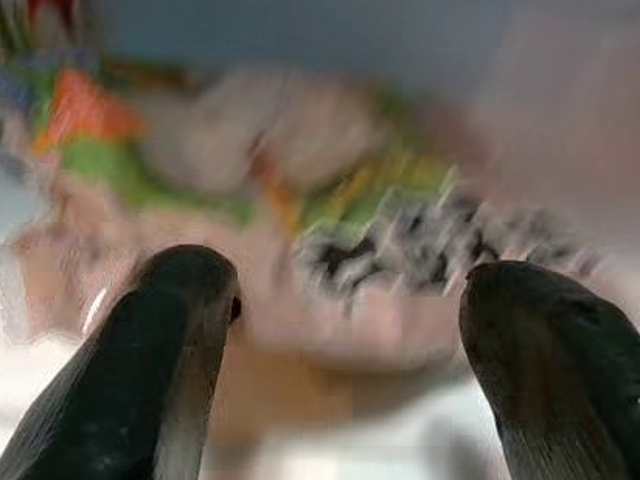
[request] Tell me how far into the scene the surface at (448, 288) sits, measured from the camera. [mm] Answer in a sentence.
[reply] From where the picture was taken, the surface at (448, 288) is about 148 mm away.
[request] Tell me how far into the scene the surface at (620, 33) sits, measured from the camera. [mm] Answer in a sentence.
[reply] From where the picture was taken, the surface at (620, 33) is about 237 mm away.
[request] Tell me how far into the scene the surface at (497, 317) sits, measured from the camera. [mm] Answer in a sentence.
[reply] From where the picture was taken, the surface at (497, 317) is about 90 mm away.
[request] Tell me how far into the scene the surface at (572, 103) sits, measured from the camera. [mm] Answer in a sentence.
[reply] From where the picture was taken, the surface at (572, 103) is about 249 mm away.
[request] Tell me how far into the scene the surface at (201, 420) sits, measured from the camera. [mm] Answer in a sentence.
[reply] From where the picture was taken, the surface at (201, 420) is about 81 mm away.
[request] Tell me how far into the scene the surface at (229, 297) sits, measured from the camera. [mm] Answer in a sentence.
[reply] From where the picture was taken, the surface at (229, 297) is about 96 mm away.
